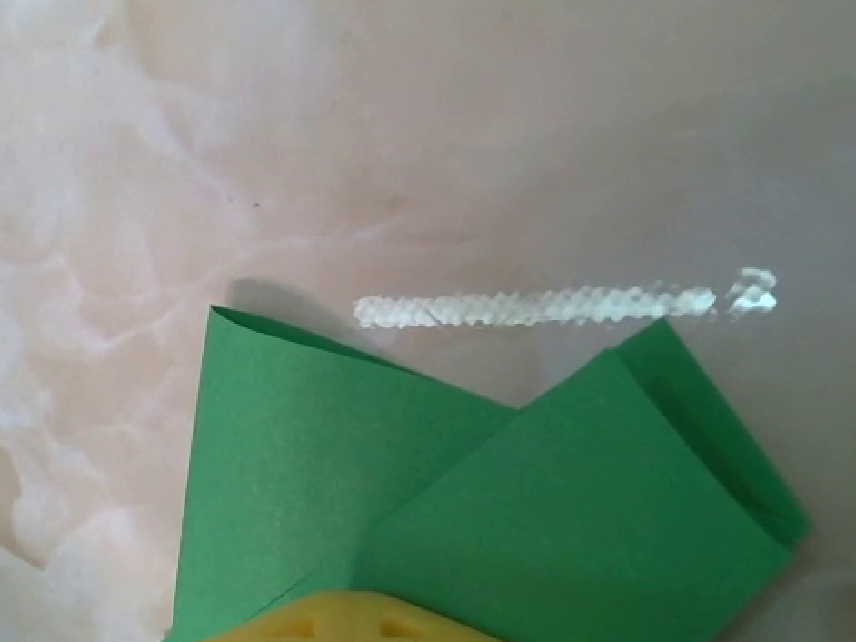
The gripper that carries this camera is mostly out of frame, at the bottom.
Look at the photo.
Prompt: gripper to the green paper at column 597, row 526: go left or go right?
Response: That's right.

